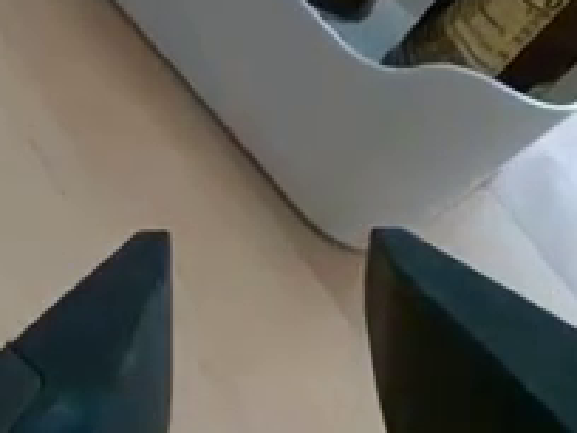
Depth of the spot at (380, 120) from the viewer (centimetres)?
24.6 centimetres
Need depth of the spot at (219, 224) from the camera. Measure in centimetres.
26.8 centimetres
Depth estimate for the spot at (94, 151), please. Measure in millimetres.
261 millimetres
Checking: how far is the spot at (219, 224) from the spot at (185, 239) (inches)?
0.5 inches
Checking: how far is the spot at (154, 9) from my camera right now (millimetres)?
287 millimetres
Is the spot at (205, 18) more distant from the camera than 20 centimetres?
yes
